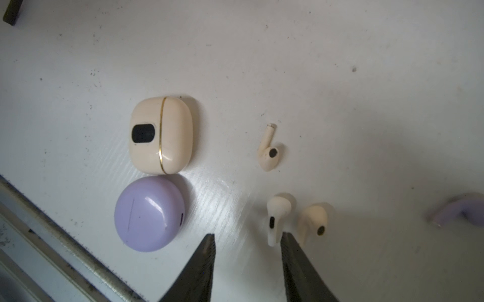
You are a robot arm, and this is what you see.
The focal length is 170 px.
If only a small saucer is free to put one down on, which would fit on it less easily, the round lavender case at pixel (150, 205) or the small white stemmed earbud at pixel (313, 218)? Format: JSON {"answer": "the round lavender case"}
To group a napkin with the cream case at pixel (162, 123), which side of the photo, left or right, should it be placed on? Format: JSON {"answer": "left"}
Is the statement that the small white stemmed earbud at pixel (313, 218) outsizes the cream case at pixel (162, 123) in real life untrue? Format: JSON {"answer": "yes"}
